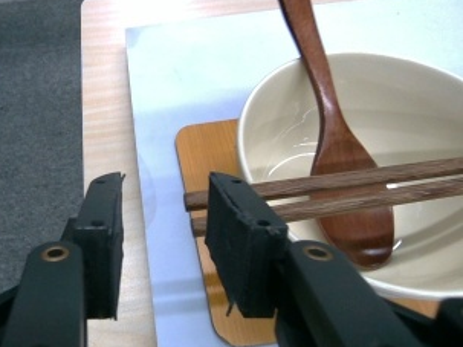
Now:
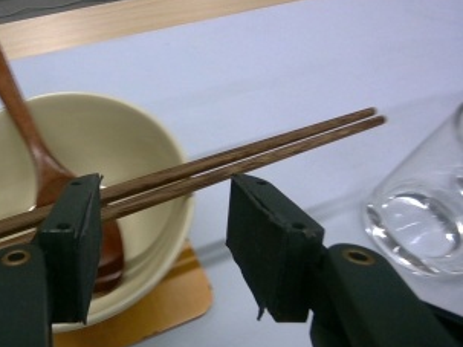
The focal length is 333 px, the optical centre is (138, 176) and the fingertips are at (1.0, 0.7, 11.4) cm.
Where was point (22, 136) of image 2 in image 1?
[315, 91]
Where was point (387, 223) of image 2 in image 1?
out of view
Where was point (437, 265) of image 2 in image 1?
out of view
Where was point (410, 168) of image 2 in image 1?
out of view
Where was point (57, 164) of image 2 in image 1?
[345, 126]
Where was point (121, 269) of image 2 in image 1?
[389, 246]
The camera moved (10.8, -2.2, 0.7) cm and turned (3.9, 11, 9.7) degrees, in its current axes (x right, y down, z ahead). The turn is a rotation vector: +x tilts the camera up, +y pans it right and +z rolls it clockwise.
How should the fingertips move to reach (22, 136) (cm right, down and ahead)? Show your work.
In image 1: (315, 91)
Lens distortion: small
With the camera's turn undone = (315, 91) rotated by (-3.9, -11, -9.7) degrees = (225, 99)
Parallax in x = 225 - 22 = 203 px
Pixels from centre = 225 - 138 = 87 px
Depth = (focal length * move right - pixels from centre * move ahead) / parallax = (333 * 10.8 - 87 * 0.7) / 203 = (3596.4 - 60.9) / 203 = 3535.5 / 203 = 17.4 cm
Right of the camera = (x - centre x) * depth / focal length = (22 - 138) * 17.4 / 333 = -6.1 cm
Down from the camera = (y - centre y) * depth / focal length = (136 - 176) * 17.4 / 333 = -2.1 cm
Offset = (right, down, depth) - fingertips = (-6.1, -2.1, 17.4) - (1.0, 0.7, 11.4) = (-7.1, -2.8, 6.0) cm
Is that point where the fingertips would close? no
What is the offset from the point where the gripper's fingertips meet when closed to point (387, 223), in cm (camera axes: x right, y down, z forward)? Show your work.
In image 1: out of view, so can't triangulate
Estimated depth ≈ 20.0 cm
Right of the camera ≈ 15.2 cm
Down from the camera ≈ 2.9 cm
Offset = (right, down, depth) - fingertips = (15.2, 2.9, 20.0) - (1.0, 0.7, 11.4) = (14.2, 2.2, 8.6) cm
Is that point where the fingertips would close? no
